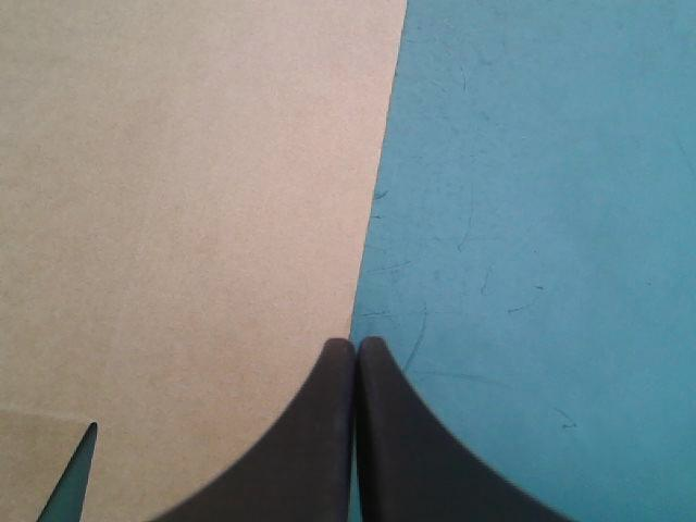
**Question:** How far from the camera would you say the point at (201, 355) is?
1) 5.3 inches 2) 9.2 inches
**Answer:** 2)

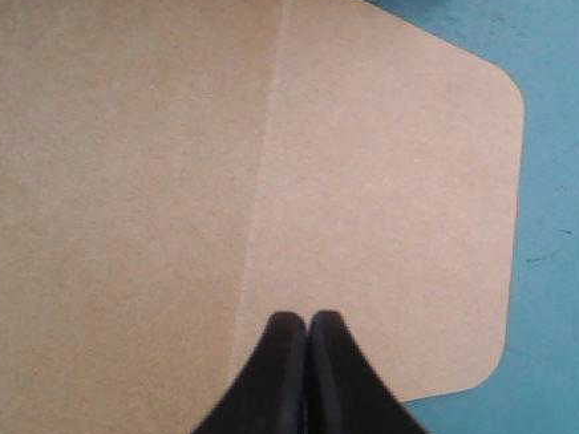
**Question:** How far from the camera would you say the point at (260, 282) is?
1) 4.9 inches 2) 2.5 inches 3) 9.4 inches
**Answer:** 3)

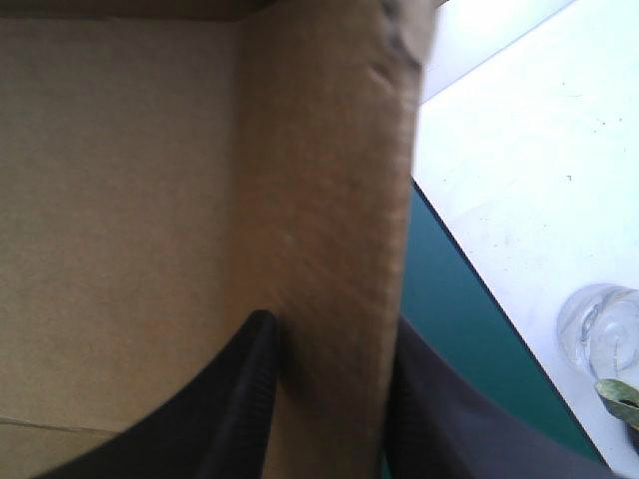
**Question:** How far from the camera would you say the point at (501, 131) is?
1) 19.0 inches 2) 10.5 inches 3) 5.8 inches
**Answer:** 2)

